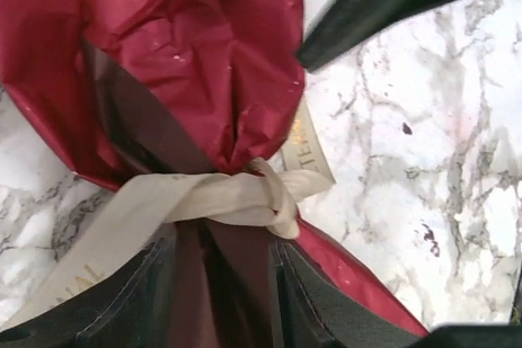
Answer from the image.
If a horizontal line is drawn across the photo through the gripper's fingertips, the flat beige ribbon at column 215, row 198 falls above it.
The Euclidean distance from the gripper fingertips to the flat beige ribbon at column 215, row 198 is 5 centimeters.
